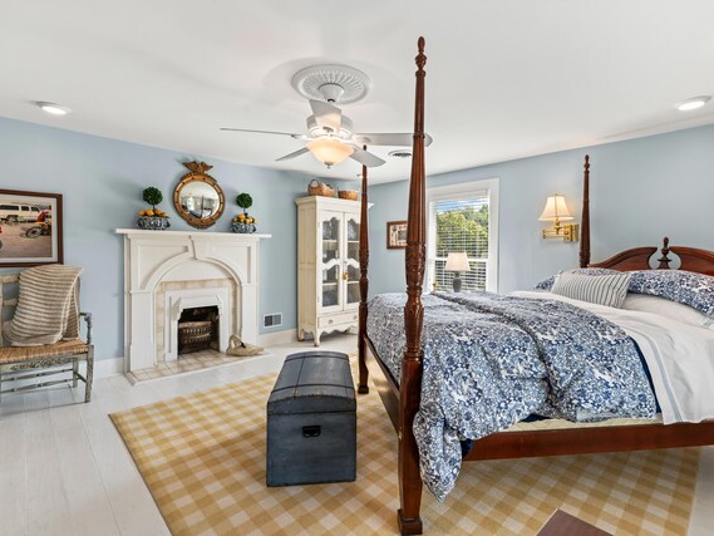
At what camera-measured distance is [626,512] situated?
1.82 metres

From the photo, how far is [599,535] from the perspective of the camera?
1049 mm

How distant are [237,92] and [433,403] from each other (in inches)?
92.5

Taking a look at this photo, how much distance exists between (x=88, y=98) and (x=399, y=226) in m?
3.94

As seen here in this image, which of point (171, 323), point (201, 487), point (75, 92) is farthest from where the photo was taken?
point (171, 323)

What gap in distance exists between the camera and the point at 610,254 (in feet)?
11.4

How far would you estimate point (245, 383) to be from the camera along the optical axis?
3.64m

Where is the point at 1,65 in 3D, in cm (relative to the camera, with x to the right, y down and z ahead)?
(-212, -121, 232)

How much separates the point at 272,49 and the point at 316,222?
2971 mm

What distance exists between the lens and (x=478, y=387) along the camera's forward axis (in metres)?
1.66

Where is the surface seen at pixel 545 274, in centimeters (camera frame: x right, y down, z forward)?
(208, 7, 400)

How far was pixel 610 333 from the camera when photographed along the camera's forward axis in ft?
6.04

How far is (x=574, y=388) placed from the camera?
1.69 meters

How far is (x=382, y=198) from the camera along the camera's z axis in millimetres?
5893

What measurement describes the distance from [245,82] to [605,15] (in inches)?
79.3

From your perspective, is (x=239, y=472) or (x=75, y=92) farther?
(x=75, y=92)

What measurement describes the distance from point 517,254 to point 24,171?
4.92 metres

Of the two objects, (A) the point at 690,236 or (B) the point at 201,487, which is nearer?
(B) the point at 201,487

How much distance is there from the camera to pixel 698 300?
7.21ft

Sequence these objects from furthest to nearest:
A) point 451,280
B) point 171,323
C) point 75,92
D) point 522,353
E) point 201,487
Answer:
point 451,280 > point 171,323 > point 75,92 > point 201,487 > point 522,353

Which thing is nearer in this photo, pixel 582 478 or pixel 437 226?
pixel 582 478

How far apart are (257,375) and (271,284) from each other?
1.50 m

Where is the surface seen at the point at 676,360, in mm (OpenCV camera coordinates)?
(1615, 468, 1795)
